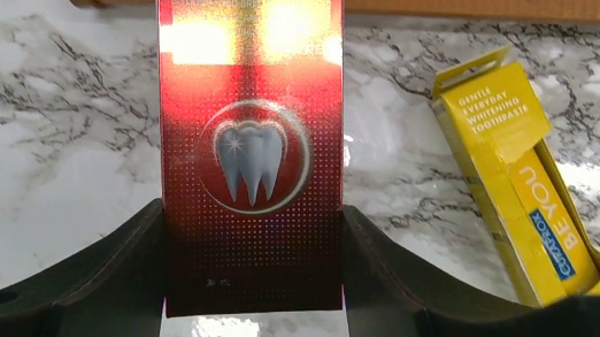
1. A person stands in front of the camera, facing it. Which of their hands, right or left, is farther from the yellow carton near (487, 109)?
right
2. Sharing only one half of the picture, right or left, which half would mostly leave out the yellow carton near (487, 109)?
left
